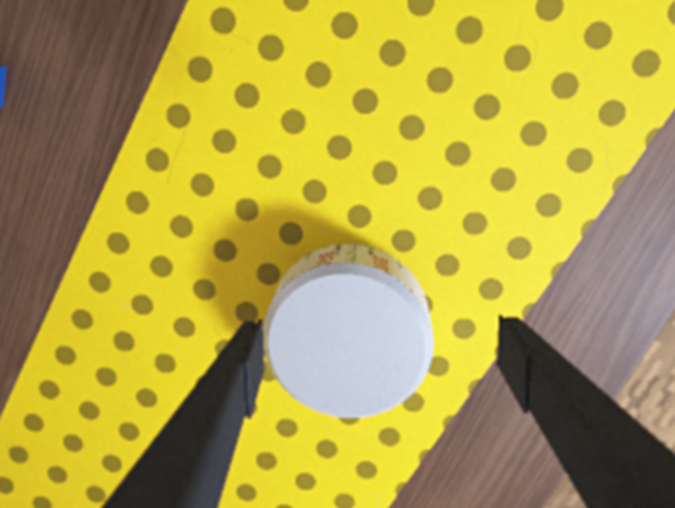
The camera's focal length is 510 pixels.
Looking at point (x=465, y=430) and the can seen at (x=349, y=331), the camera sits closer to the can seen at (x=349, y=331).
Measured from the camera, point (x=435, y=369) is 0.30 meters away.
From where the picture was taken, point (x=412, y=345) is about 0.25 meters away.
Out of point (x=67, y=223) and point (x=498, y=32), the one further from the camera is point (x=67, y=223).
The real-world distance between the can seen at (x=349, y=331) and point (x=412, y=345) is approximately 0.03 meters.
